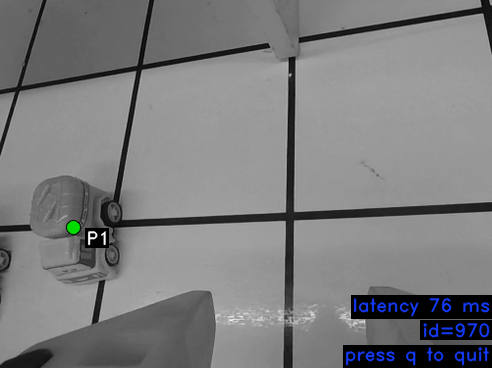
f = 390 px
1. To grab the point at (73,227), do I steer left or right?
Left
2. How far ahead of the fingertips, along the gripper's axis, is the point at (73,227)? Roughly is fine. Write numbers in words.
Eight centimetres
